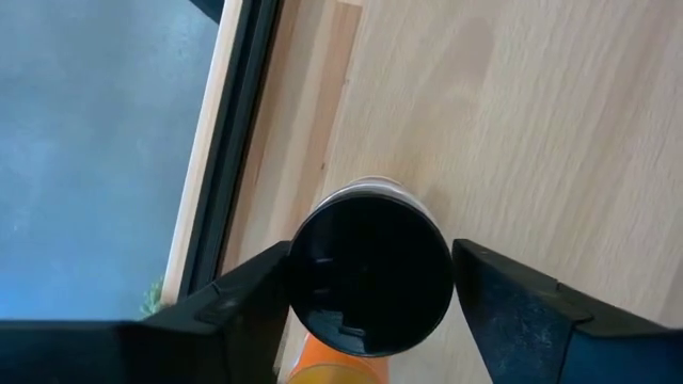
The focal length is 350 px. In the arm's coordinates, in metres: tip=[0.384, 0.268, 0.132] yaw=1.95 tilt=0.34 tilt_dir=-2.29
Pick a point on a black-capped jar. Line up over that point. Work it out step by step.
Black-capped jar: at (370, 269)
Spot straight below the gripper: (375, 255)
Error right in the image: about 0.000 m
Error up in the image: about 0.002 m
Image right, in the arm's axes = (cos(yaw), sin(yaw)) = (cos(1.95), sin(1.95)) = (-0.370, 0.929)
Image up, in the arm's axes = (-sin(yaw), cos(yaw)) = (-0.929, -0.370)
Move = error right * image right + error up * image up = 0.000 * (-0.370, 0.929) + 0.002 * (-0.929, -0.370) = (-0.002, -0.001) m
Target = tip + move = (0.384, 0.268) + (-0.002, -0.001) = (0.382, 0.267) m
Distance to move = sqrt((-0.002)^2 + (-0.001)^2) = 0.002 m
Lined up already (within 0.02 m)? 0.002 < 0.02, so yes
